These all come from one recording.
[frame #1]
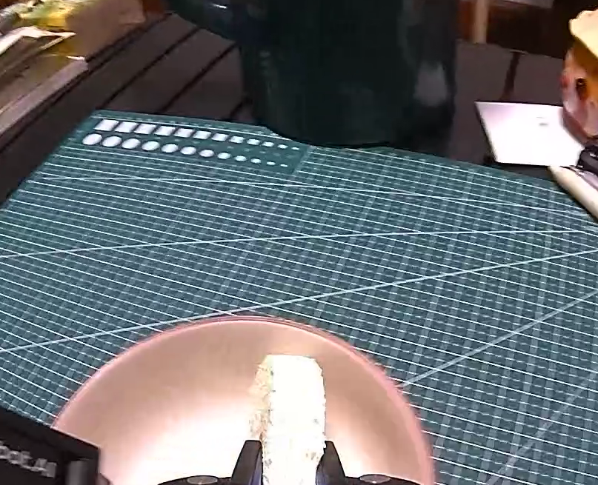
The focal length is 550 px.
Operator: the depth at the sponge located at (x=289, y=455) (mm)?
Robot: 114 millimetres.
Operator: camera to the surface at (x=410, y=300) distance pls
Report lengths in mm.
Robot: 247 millimetres.
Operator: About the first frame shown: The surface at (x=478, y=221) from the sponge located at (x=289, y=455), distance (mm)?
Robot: 201 millimetres.
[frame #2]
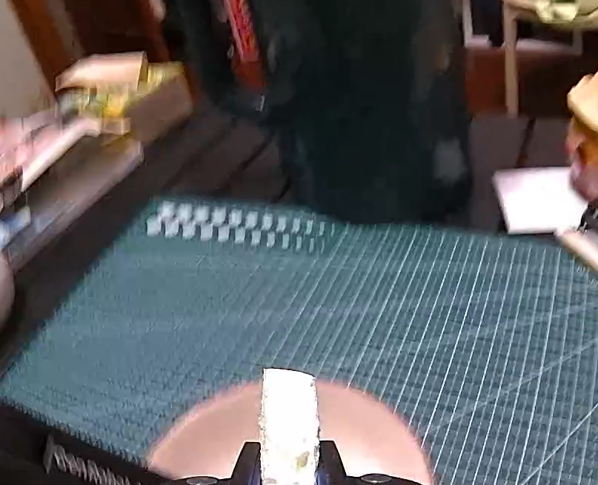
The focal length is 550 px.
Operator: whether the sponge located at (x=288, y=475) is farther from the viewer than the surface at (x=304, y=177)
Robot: No.
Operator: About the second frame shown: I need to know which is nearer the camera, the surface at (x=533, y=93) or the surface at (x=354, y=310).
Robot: The surface at (x=354, y=310).
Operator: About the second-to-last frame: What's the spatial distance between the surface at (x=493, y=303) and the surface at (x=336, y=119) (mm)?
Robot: 148 millimetres.
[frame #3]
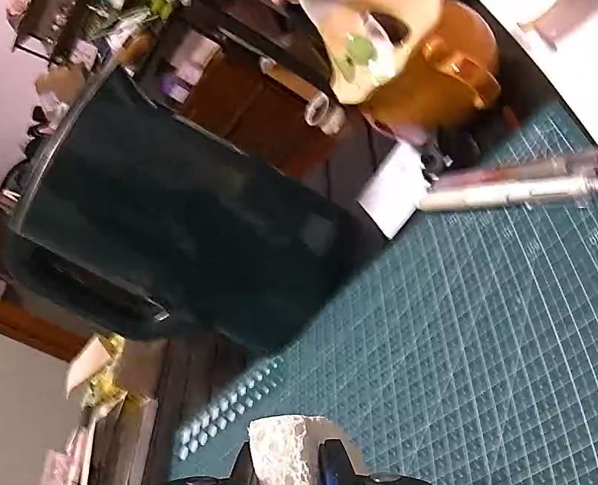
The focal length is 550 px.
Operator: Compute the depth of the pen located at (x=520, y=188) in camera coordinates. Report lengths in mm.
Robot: 268 millimetres.
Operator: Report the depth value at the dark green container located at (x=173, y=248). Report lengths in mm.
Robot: 379 millimetres.
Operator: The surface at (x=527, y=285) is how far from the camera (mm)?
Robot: 247 millimetres.
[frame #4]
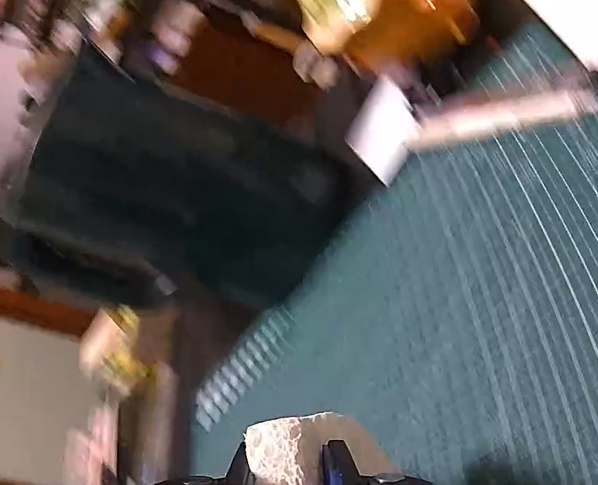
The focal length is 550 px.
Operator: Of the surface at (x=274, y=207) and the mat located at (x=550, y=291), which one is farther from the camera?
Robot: The surface at (x=274, y=207).
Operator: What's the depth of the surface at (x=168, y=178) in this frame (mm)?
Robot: 368 millimetres.
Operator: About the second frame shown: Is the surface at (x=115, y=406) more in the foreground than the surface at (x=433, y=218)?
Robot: Yes.
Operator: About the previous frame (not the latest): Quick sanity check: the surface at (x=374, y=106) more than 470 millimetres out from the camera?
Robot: No.
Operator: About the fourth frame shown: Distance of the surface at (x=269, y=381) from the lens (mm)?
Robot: 404 millimetres.
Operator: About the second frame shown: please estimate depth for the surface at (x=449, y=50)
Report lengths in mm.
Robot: 342 millimetres.
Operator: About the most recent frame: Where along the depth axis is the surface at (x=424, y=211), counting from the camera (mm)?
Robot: 309 millimetres.
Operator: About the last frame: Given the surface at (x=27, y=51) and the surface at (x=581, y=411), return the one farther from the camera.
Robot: The surface at (x=27, y=51).
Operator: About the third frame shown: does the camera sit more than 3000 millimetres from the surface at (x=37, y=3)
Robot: No.
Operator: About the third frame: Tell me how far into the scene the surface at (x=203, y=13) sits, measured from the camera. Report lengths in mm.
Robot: 1746 millimetres.
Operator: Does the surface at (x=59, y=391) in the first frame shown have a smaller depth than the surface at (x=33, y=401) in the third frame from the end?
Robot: Yes.
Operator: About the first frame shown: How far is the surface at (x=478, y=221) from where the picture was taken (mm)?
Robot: 280 millimetres.
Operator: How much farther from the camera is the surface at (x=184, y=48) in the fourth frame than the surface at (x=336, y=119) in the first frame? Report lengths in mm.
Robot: 1610 millimetres.
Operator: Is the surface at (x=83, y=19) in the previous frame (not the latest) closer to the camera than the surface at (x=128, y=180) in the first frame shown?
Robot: No.
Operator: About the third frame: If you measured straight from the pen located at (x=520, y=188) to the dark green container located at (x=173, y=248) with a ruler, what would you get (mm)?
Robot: 232 millimetres.
